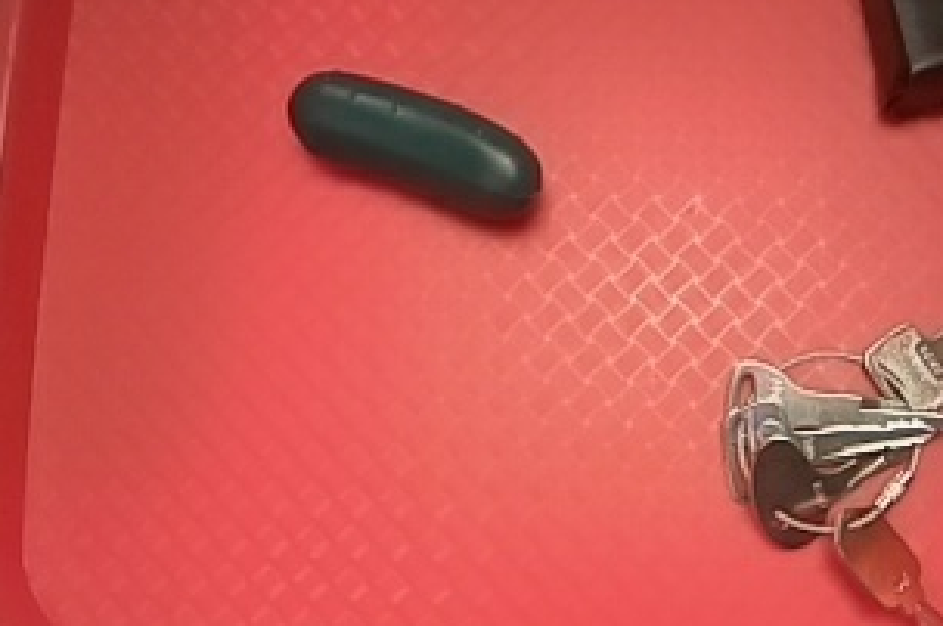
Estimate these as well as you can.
Where would you grab the red tray at (274, 596), its left or right side, to pull it in toward the middle of the image? Format: JSON
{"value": "right"}
Turn this picture through a full turn: is the red tray at (274, 596) then on the right or left of it? Format: JSON
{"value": "left"}
